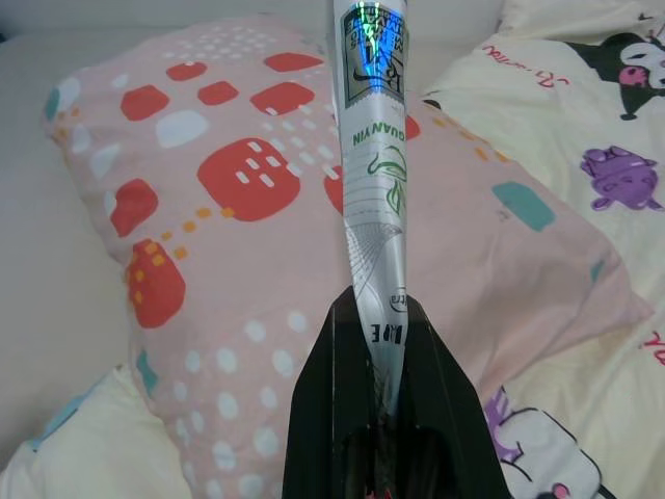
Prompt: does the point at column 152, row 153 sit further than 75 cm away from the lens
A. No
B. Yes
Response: A

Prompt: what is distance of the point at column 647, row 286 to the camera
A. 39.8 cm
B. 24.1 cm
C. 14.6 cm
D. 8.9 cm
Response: A

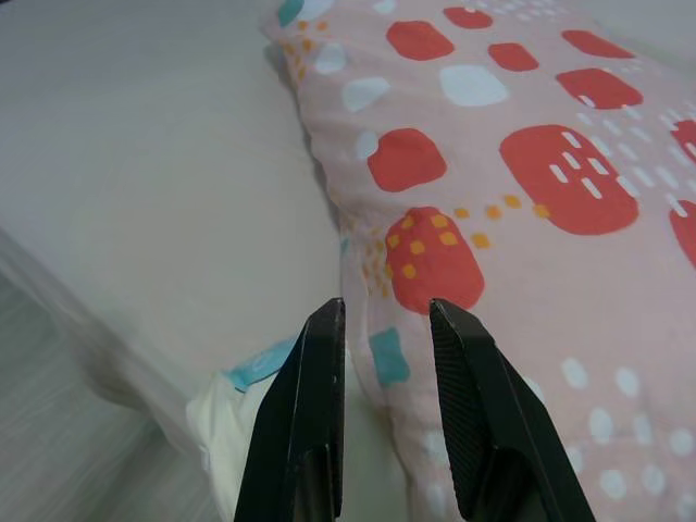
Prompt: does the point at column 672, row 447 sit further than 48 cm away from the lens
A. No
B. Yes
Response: A

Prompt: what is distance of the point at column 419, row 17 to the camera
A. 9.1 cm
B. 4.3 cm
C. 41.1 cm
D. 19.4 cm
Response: C

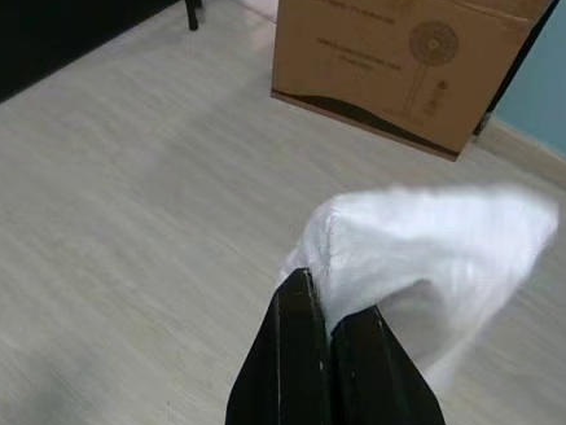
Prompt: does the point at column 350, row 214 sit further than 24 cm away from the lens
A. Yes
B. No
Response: B

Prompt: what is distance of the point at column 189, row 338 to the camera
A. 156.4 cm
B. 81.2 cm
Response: B

